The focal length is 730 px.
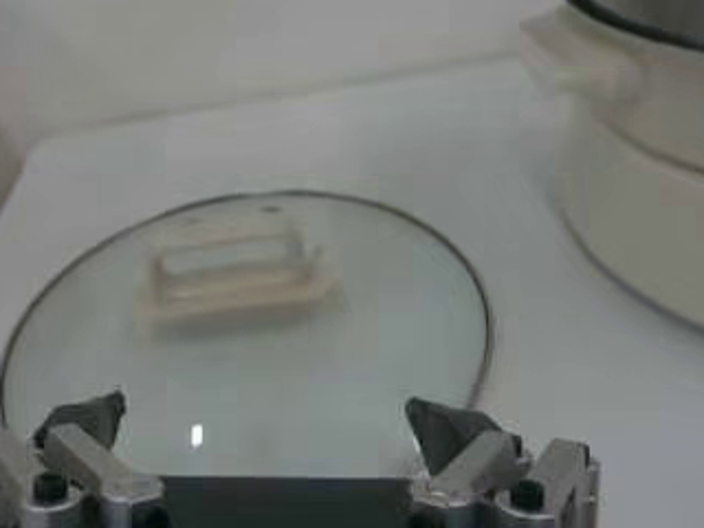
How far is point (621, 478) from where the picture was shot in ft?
1.078

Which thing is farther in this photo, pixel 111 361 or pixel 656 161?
pixel 111 361

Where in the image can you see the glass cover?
[249, 335]

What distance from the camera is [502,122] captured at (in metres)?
0.591

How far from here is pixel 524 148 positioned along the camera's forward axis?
0.553m

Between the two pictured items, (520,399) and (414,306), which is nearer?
(520,399)

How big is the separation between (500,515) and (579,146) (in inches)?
12.05

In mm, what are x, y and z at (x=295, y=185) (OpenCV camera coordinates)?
(-43, -59, 542)

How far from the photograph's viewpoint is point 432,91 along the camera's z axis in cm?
65.0

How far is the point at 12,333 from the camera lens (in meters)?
0.427

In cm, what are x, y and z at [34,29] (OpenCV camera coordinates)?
(-28.7, -21.2, 61.1)

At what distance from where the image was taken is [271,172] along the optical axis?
563 millimetres

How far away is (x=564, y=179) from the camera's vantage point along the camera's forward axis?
0.462m

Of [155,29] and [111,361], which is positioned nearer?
[111,361]

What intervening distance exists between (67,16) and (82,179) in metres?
0.155

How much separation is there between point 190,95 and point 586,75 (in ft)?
1.380

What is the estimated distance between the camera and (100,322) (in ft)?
1.410

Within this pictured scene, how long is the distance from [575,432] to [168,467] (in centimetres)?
18.9
